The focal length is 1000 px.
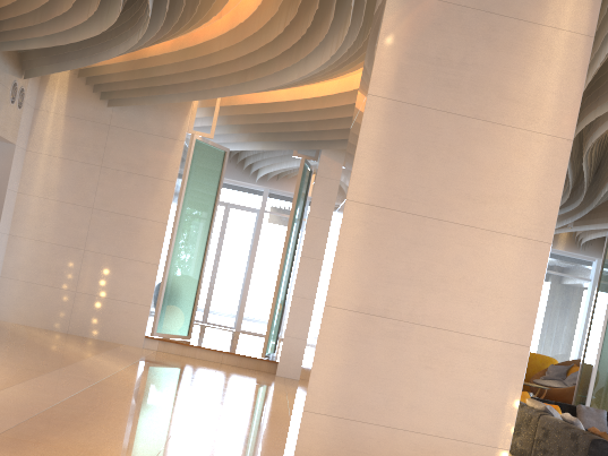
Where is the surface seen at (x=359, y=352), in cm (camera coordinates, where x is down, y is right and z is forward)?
(72, 32, 580)

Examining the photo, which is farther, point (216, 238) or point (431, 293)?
point (216, 238)

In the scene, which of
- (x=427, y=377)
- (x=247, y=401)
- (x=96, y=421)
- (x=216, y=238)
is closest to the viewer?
(x=427, y=377)

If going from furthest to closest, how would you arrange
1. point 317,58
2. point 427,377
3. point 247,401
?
point 247,401, point 317,58, point 427,377

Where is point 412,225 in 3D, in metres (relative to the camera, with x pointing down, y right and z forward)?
(-0.01, 0.64, 5.86)

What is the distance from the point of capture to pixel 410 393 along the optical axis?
19.0 ft

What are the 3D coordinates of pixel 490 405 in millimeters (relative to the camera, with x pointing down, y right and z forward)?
(1047, 1101, 5805)

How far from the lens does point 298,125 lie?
15.2 meters

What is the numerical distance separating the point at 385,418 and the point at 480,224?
4.15 ft

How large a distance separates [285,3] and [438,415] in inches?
216

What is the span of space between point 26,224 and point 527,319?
442 inches

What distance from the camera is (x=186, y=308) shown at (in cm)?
1628

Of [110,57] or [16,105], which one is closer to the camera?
[110,57]

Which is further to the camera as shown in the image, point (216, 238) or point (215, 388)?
point (216, 238)

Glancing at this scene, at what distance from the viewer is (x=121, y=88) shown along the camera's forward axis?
14895 millimetres

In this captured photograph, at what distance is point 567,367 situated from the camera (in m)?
19.2

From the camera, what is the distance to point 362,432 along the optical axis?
5.77 metres

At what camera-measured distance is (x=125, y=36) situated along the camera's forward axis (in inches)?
442

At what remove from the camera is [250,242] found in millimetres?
23060

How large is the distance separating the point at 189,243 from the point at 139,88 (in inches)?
106

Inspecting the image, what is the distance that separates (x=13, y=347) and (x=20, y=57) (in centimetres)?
449

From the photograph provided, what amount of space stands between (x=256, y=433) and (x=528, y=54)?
440 centimetres

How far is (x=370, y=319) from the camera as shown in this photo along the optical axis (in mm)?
5815
